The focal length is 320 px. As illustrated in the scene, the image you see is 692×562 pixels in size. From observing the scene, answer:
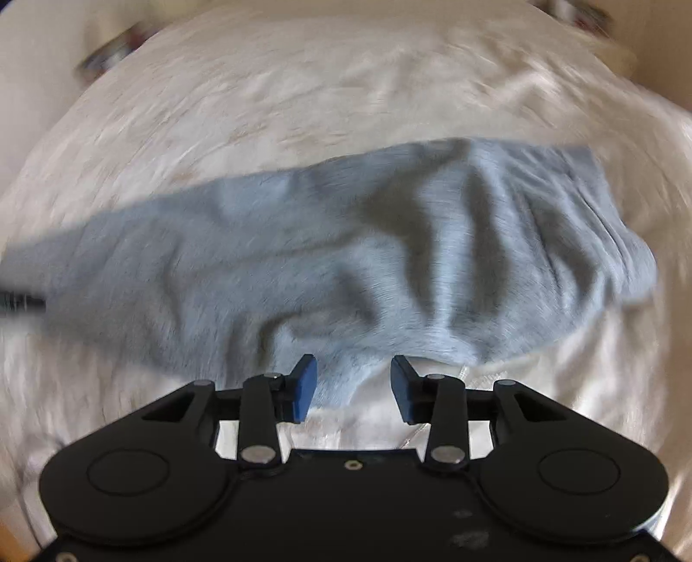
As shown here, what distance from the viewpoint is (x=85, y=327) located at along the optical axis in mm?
219

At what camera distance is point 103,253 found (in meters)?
0.261

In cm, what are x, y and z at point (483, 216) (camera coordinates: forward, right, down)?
(23.0, 9.9, -5.5)

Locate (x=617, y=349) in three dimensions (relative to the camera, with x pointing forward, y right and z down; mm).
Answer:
(164, 181, 42)

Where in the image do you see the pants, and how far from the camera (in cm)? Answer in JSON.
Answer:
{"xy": [346, 259], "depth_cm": 22.2}

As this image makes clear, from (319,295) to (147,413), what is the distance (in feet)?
0.478

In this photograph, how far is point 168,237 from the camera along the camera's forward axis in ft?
0.847

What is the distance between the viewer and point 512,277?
8.08 inches

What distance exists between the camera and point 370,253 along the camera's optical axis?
224mm

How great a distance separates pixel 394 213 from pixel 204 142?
258 millimetres

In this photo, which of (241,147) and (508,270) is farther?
(241,147)

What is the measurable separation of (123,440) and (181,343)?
16.0 cm

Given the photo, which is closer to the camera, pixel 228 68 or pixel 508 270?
pixel 508 270

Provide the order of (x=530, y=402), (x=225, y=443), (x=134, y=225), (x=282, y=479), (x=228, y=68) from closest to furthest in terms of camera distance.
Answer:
(x=282, y=479)
(x=530, y=402)
(x=225, y=443)
(x=134, y=225)
(x=228, y=68)

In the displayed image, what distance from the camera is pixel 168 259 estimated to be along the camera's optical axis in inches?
9.60

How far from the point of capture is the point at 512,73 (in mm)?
362

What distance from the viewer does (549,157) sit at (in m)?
0.253

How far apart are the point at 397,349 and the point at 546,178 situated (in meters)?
0.204
